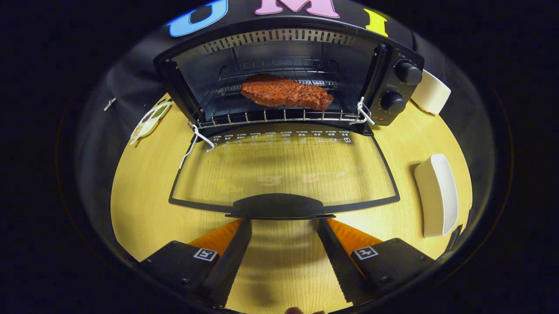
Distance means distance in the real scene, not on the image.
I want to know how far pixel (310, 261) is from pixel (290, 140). The distance is about 18.4 centimetres.
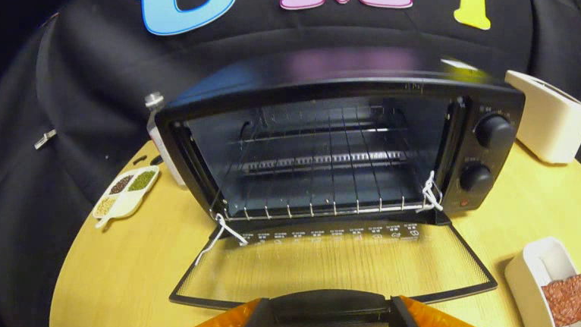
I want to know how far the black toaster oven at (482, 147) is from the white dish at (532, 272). The distance is about 15.1 centimetres.
